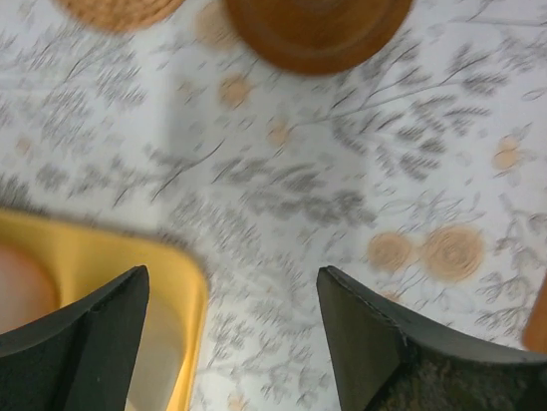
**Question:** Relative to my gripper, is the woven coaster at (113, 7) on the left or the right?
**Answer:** Left

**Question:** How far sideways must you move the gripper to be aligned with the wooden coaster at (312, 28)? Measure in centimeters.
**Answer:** 4.4 cm to the right

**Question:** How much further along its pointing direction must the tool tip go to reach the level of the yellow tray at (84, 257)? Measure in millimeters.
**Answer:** About 77 mm

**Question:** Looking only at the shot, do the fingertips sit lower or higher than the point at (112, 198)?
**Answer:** Lower

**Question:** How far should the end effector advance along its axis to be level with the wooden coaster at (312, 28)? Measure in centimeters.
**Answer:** About 14.4 cm

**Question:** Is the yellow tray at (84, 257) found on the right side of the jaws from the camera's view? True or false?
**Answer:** False

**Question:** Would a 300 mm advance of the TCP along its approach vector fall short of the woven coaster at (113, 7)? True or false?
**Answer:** False

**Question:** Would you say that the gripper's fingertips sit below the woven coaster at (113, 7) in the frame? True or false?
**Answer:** True

